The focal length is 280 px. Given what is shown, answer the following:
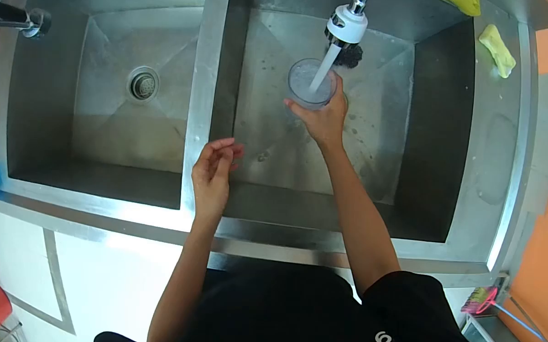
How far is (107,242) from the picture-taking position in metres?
1.761

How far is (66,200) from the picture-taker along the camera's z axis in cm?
46.8

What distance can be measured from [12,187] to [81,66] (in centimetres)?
45.7

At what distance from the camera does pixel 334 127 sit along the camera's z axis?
0.460m

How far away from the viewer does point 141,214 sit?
1.576ft

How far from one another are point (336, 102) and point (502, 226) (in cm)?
51.6

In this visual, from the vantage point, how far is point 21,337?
1259 mm

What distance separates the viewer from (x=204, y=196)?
394mm

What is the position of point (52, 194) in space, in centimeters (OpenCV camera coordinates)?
(-48.1, 4.4, 47.0)

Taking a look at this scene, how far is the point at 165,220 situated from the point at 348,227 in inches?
12.60

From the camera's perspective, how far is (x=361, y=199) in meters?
0.417

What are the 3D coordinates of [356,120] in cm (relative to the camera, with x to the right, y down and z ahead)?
(23.6, -14.4, 76.1)

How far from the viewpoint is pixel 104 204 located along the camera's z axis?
48.5 cm

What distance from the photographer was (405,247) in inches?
20.74

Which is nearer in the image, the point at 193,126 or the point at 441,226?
the point at 193,126

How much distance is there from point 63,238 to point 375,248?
1856 mm

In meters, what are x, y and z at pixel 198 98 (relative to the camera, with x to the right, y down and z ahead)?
(-0.126, -0.124, 0.451)

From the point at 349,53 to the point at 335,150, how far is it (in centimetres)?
39.3

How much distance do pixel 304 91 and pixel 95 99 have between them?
2.206ft
